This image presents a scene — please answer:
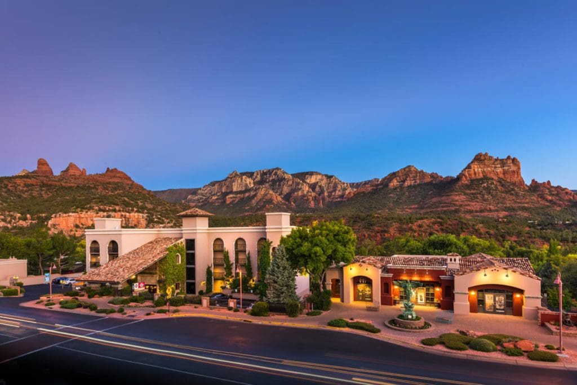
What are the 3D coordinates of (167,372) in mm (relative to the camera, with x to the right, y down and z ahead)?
(-7375, 11020, 20250)

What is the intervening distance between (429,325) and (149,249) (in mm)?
38222

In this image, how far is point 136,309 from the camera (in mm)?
38312

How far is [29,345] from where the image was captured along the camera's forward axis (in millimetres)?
25922

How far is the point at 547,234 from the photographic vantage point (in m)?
74.3

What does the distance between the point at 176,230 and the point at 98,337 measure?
24.7m

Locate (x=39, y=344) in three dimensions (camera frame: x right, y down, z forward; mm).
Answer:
(-19665, 12021, 26172)

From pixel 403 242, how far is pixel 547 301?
3045 cm

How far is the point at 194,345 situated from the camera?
84.6ft

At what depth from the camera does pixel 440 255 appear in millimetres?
48750

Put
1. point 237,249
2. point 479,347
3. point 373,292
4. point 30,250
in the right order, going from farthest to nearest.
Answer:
point 30,250
point 237,249
point 373,292
point 479,347

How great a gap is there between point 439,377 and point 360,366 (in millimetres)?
4680

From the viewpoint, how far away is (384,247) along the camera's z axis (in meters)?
68.4

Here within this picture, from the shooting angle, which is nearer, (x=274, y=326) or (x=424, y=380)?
(x=424, y=380)

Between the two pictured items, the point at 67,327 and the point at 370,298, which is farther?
the point at 370,298

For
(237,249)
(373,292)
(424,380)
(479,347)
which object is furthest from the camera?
(237,249)

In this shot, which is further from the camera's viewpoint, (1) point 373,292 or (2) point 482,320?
(1) point 373,292

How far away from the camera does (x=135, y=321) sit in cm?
3388

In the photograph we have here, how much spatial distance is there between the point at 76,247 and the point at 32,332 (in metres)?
53.6

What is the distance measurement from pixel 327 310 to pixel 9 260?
60.2m

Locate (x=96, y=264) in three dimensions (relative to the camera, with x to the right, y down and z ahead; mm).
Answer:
(-30678, 11544, 52906)

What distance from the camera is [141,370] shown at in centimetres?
2067

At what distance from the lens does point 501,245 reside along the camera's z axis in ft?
231
